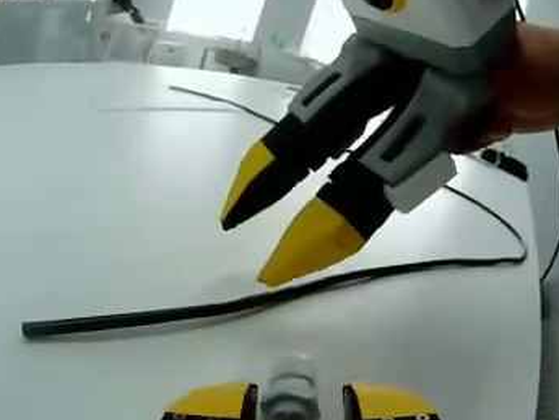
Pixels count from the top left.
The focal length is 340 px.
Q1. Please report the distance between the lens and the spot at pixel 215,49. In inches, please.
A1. approx. 124.9 inches

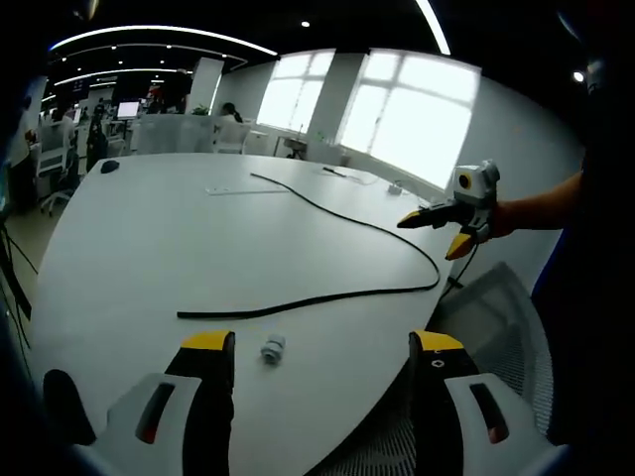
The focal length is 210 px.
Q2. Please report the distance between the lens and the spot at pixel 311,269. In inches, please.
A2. approx. 14.6 inches

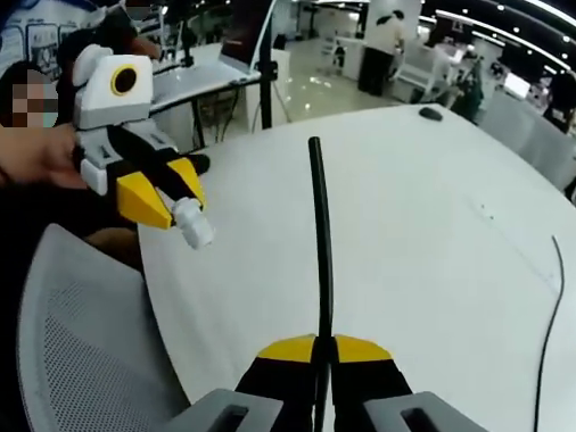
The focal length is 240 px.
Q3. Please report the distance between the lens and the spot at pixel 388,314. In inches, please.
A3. approx. 10.3 inches

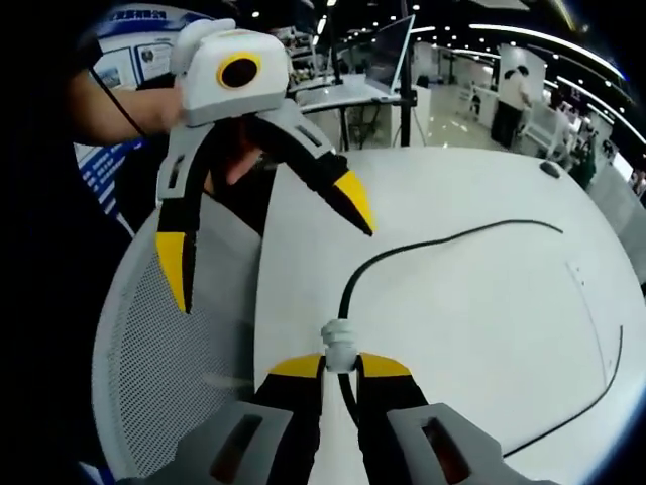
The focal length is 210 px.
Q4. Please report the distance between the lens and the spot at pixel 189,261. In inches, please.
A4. approx. 4.3 inches

